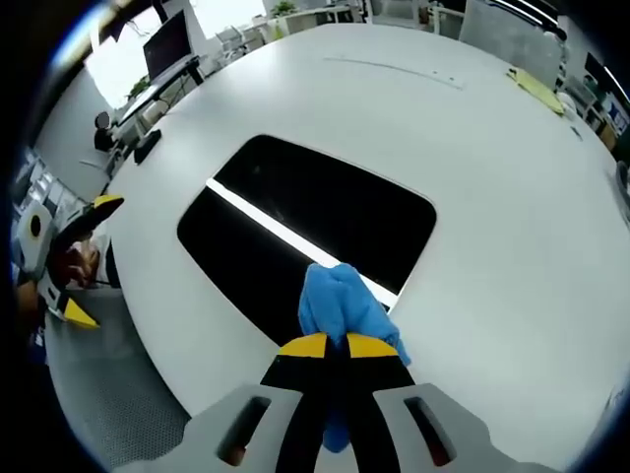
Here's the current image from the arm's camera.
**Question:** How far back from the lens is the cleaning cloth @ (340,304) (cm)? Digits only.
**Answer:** 11.8

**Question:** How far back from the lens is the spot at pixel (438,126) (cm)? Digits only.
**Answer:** 19.6

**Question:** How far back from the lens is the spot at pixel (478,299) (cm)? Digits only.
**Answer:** 12.5

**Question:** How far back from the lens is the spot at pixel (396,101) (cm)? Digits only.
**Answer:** 22.4

